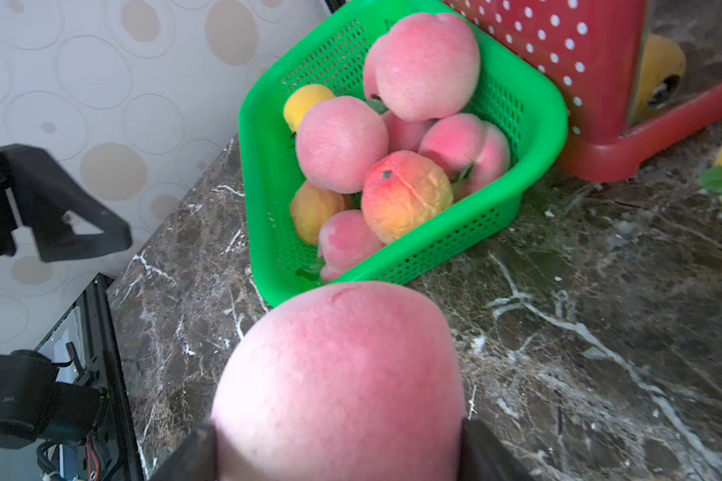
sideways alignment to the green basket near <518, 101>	0.134 m right
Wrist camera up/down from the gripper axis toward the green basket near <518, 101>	Up
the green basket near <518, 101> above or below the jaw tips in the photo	Above
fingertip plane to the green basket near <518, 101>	0.215 m
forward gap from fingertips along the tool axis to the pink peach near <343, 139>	0.222 m
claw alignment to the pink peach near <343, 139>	0.001 m right, 0.036 m up
